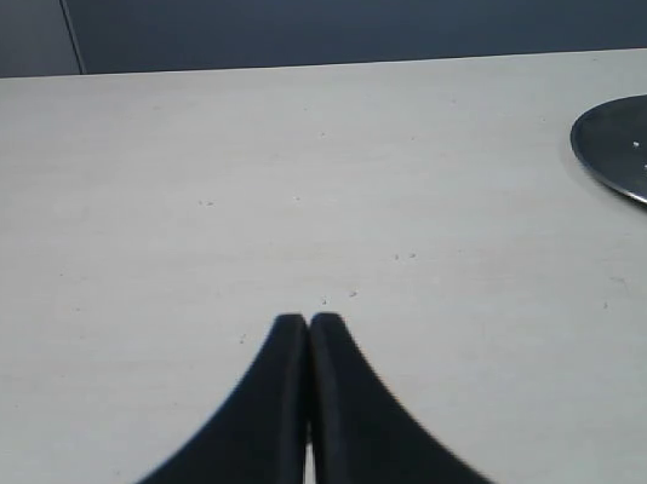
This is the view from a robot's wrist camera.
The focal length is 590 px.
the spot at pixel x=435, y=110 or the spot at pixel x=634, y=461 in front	spot at pixel x=634, y=461
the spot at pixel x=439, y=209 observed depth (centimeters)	44.4
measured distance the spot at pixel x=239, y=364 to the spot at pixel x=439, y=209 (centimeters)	19.5
